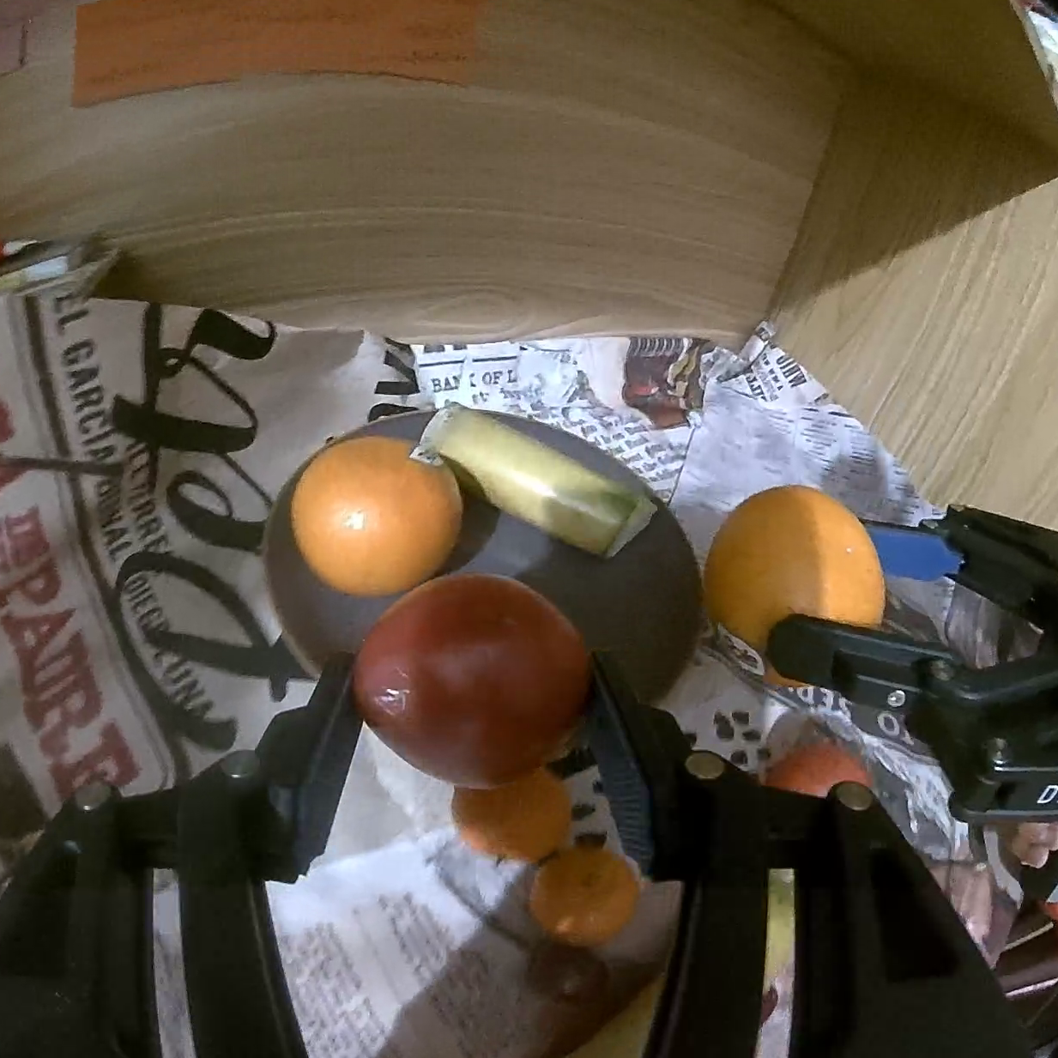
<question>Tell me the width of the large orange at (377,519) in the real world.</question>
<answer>6.3 cm</answer>
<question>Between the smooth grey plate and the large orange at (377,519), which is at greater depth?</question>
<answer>the smooth grey plate</answer>
